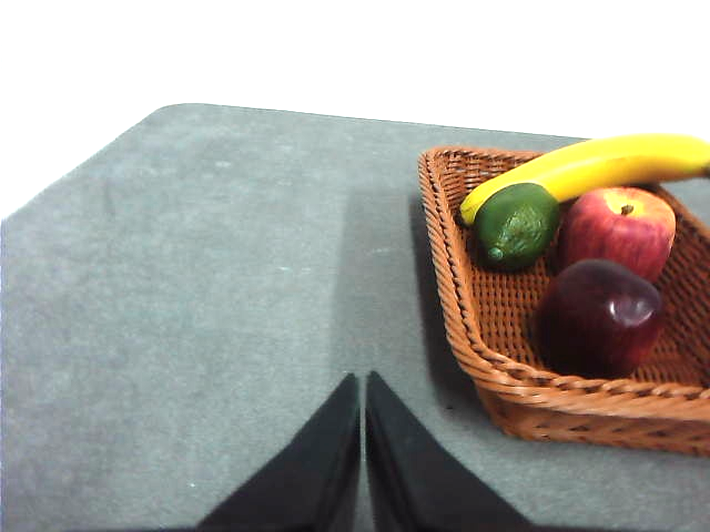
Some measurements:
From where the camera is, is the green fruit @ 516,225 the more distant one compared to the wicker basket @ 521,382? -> yes
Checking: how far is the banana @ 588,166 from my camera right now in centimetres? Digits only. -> 40.1
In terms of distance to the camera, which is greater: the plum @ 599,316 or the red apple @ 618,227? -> red apple
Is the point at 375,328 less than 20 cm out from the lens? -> no
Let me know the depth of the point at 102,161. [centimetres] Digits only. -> 49.7
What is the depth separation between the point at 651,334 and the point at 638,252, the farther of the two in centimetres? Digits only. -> 6.6
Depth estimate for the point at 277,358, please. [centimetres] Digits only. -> 29.3
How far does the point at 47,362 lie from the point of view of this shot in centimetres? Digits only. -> 27.4
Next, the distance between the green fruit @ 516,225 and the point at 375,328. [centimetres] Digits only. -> 12.1
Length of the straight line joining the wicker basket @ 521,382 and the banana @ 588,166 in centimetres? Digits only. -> 25.4
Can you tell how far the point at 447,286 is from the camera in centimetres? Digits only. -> 26.5
